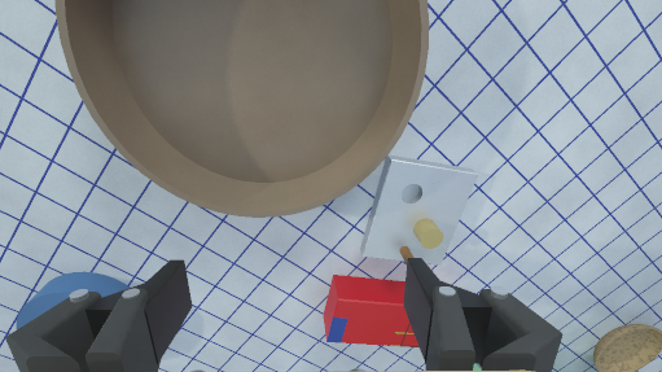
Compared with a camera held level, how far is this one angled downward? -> 67 deg.
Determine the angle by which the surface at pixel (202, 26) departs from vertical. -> 90 deg.
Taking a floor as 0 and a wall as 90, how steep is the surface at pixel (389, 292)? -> 90 deg.
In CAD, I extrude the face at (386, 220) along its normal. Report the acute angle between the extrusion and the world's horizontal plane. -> 90 deg.
